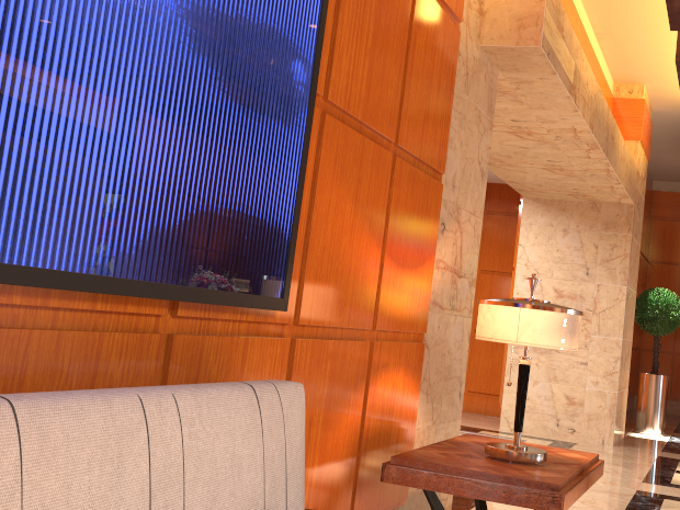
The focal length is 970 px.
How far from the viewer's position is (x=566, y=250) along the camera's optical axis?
36.9ft

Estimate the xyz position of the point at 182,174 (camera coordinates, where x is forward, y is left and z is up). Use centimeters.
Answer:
(251, 40, 21)

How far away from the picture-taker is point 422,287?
15.5 feet

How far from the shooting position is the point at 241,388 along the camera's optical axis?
2.53 meters

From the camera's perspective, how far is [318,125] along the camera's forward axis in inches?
134

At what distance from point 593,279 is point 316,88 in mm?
8493

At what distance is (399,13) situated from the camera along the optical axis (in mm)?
4046

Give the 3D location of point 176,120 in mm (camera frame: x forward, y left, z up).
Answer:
(2459, 411, 340)

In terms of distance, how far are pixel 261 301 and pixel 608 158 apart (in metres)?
6.15

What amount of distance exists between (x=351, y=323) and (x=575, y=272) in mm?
7791

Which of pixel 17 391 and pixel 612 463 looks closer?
pixel 17 391

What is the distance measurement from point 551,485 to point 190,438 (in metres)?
1.89

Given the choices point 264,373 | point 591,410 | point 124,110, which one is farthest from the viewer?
point 591,410

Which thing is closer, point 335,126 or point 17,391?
point 17,391

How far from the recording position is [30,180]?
6.54 feet

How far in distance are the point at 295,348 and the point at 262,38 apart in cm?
111

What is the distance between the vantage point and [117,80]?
87.4 inches

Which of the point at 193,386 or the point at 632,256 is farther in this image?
the point at 632,256

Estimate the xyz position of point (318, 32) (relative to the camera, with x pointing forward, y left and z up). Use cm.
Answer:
(318, 7, 74)

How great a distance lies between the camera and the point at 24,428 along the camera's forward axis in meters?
1.75

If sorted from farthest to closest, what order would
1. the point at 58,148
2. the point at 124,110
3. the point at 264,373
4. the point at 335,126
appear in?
1. the point at 335,126
2. the point at 264,373
3. the point at 124,110
4. the point at 58,148

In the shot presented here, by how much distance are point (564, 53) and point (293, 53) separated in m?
3.42

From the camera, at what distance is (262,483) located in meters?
2.54
